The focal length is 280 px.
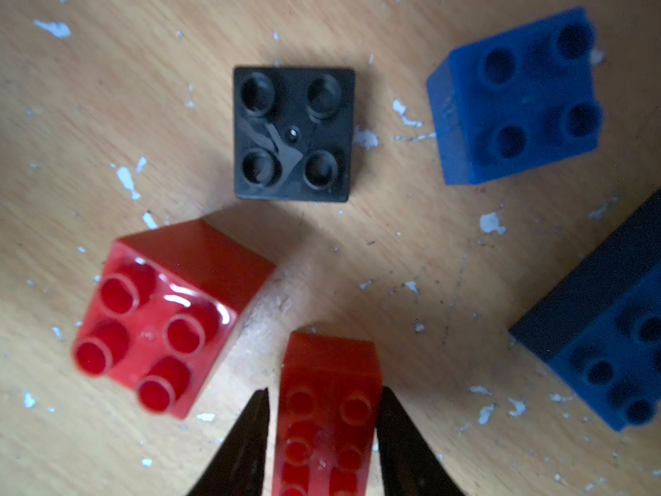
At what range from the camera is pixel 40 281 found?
9.8 centimetres

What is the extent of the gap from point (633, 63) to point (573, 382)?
0.088 m

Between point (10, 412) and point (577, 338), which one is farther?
point (10, 412)

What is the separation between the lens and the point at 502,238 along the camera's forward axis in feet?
0.312

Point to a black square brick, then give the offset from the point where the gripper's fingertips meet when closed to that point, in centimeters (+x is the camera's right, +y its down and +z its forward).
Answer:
[295,133], offset (-0.4, -7.7, -2.5)

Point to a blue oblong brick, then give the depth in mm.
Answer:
[634, 335], 78 mm

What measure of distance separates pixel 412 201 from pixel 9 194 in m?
0.140

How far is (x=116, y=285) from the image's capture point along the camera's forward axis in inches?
2.27

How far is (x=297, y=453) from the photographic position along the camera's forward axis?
0.082 meters

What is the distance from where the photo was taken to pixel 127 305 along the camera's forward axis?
5.7 cm

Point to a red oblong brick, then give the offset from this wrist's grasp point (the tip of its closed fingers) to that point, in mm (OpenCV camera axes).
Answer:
(327, 373), offset (4, -16, -14)

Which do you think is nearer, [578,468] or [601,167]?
[601,167]

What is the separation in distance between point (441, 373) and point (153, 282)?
0.098 metres

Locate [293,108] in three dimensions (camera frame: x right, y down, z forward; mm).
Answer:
(-9, -33, 69)

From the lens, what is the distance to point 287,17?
82 millimetres

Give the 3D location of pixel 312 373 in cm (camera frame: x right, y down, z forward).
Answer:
(-0.5, 3.4, 8.1)

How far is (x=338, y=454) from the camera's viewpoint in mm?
83

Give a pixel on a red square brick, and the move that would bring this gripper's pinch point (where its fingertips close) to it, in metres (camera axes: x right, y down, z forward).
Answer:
(166, 326), offset (-0.029, -0.035, -0.039)

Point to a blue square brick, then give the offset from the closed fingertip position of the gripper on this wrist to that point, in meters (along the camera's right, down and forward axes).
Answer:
(513, 95), offset (0.049, -0.085, -0.025)

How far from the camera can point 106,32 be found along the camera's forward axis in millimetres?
82

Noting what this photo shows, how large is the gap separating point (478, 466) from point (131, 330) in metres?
0.130
